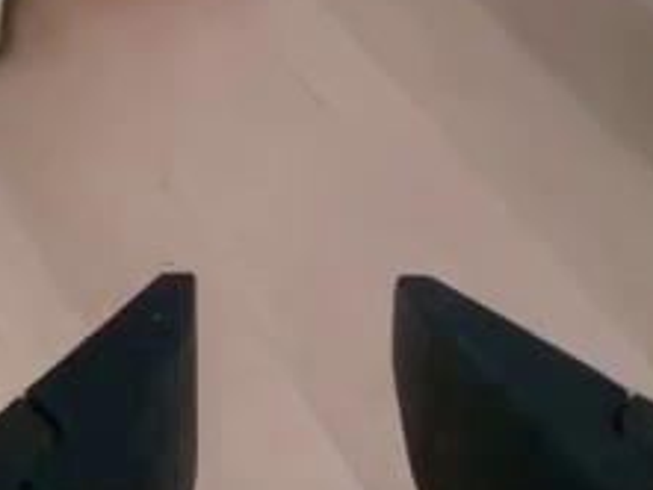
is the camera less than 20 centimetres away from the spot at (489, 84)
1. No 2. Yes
1
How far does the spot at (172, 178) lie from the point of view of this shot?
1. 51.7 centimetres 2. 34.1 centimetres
2
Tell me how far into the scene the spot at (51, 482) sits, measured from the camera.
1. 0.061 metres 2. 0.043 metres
1
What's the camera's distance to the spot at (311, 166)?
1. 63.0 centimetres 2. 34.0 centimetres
2
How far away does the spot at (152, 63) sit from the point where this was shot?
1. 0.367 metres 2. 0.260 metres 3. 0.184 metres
1
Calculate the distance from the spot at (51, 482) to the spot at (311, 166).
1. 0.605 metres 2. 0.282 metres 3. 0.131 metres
2
